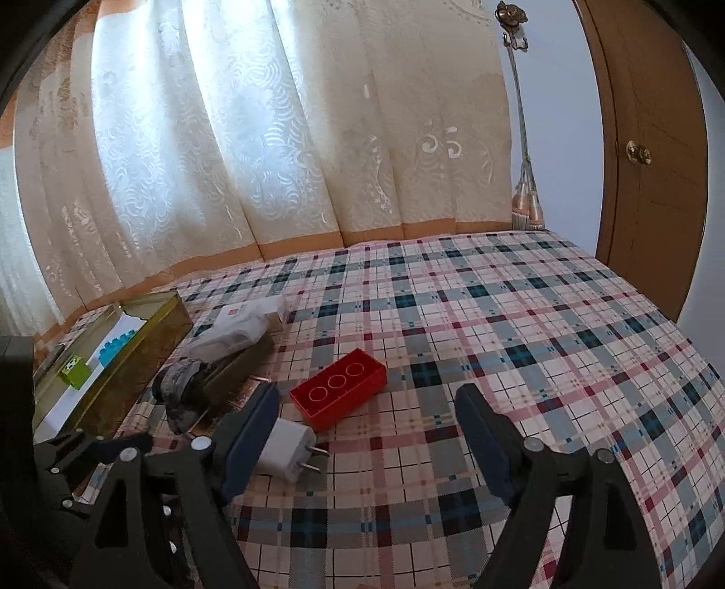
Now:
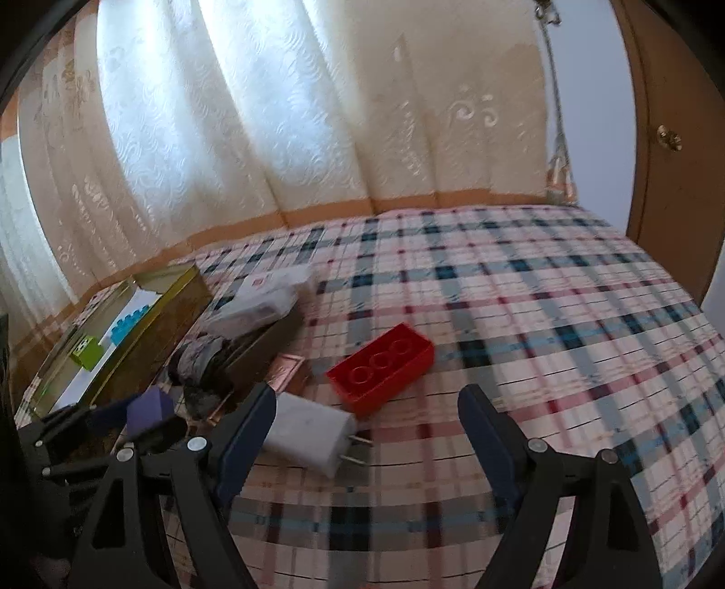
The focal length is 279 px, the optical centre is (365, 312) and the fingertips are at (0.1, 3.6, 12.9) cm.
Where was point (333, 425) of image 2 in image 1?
[296, 437]
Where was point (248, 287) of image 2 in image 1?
[224, 315]
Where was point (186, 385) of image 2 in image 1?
[168, 402]
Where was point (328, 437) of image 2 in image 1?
[291, 447]
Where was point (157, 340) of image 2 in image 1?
[142, 363]
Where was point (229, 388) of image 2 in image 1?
[206, 405]
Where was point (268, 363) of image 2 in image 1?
[241, 384]
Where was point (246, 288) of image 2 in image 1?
[222, 317]
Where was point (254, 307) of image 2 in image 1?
[229, 334]
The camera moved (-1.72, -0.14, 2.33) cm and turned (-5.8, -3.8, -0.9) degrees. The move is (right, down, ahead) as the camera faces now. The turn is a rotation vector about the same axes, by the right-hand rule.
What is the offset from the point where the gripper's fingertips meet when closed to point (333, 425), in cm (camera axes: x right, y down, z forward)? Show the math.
In image 1: (296, 437)
Lens distortion: too large to triangulate
Depth ≈ 13.9 cm
Right of the camera ≈ -1.7 cm
Down from the camera ≈ 6.0 cm
Offset = (right, down, depth) - fingertips = (-1.7, 6.0, 13.9) - (0.1, 3.6, 12.9) = (-1.8, 2.4, 1.0) cm
Would closing now pinch that exact spot? no
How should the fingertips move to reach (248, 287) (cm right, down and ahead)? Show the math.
In image 1: (224, 315)
Lens distortion: small
Corrected for the turn = (224, 315) rotated by (5.8, 3.8, 0.9) degrees = (246, 285)
Disparity in x = 246 - 248 = -2 px, too small to triangulate
Depth ≈ 26.4 cm
Right of the camera ≈ -11.9 cm
Down from the camera ≈ -2.6 cm
Offset = (right, down, depth) - fingertips = (-11.9, -2.6, 26.4) - (0.1, 3.6, 12.9) = (-12.0, -6.2, 13.5) cm
Would closing now pinch that exact spot? no
